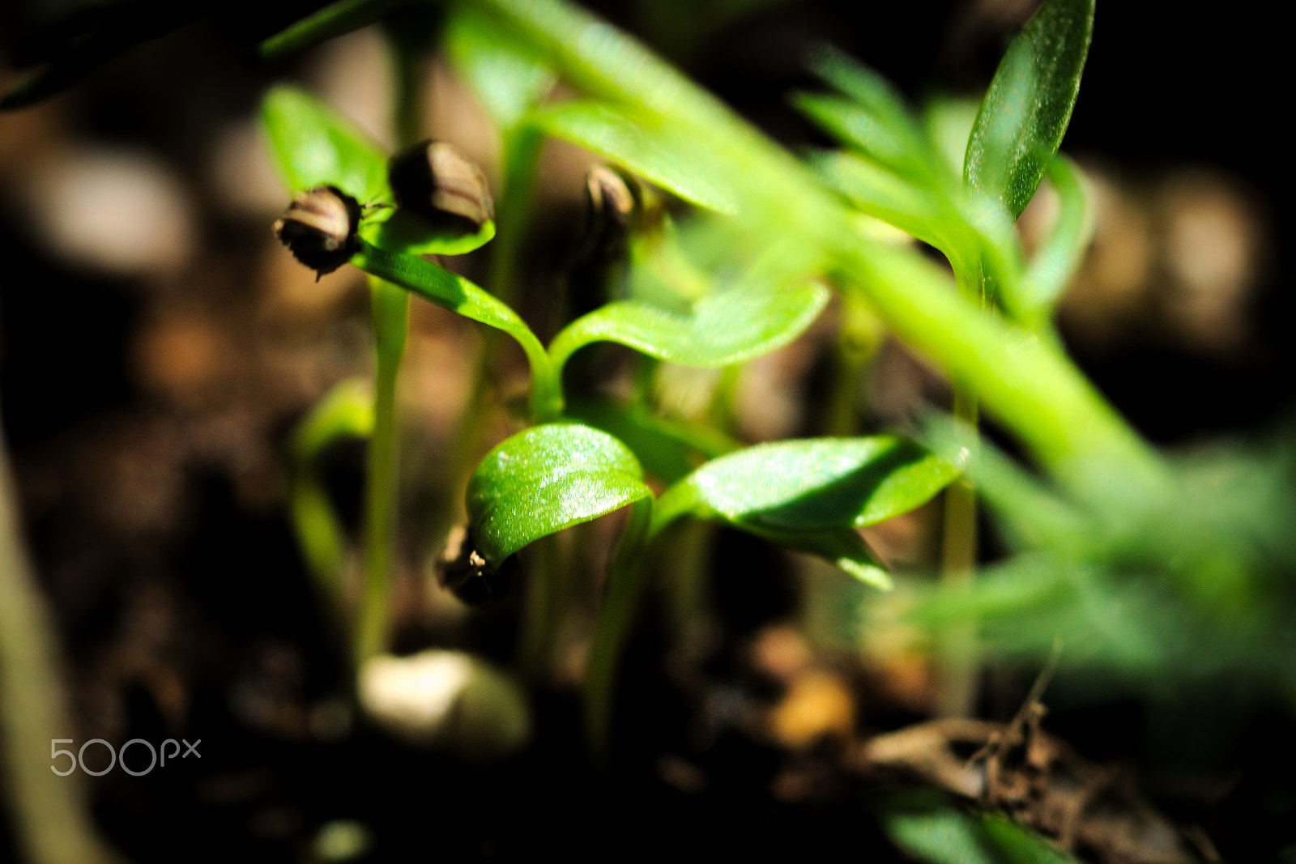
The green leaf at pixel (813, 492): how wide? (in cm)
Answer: 0.4 cm.
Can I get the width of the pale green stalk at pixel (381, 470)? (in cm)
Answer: 0.1 cm.
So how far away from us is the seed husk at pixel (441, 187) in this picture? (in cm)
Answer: 4.0 cm.
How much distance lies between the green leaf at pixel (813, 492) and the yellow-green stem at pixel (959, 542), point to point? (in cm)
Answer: 1.5 cm.
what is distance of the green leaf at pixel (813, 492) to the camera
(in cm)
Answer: 4.1 cm.
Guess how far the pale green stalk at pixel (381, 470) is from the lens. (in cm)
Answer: 5.1 cm.
